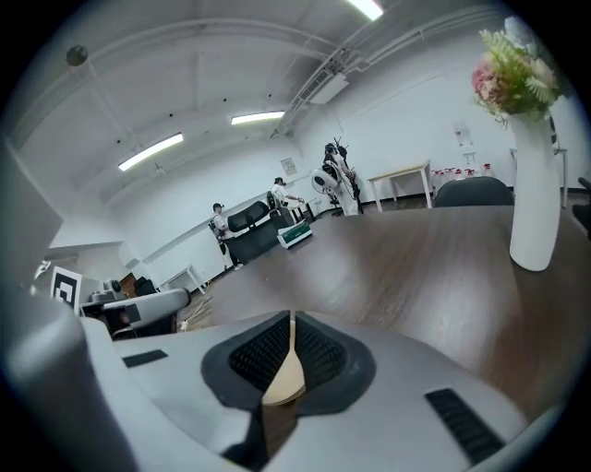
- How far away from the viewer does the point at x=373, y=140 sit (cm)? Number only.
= 226
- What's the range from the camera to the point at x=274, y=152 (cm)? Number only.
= 364
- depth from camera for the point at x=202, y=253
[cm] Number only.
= 296
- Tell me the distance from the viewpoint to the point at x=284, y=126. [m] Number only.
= 3.32
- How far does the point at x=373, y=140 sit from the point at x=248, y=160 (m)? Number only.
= 3.03
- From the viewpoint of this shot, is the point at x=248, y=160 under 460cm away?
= yes
